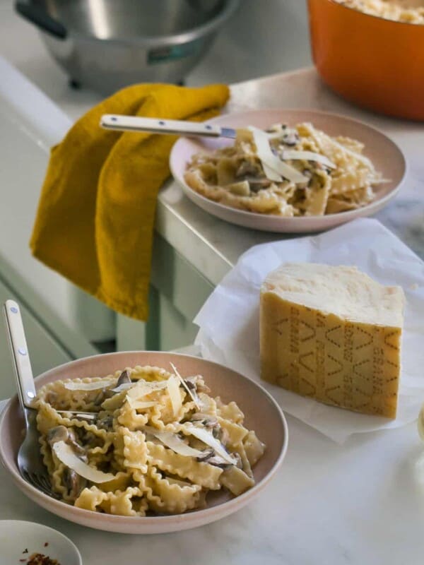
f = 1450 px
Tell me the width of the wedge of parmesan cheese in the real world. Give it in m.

0.11m

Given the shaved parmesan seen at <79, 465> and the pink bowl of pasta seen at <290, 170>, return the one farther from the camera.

the pink bowl of pasta

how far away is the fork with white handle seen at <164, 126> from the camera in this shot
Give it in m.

1.46m

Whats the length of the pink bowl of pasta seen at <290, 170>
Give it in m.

0.23m

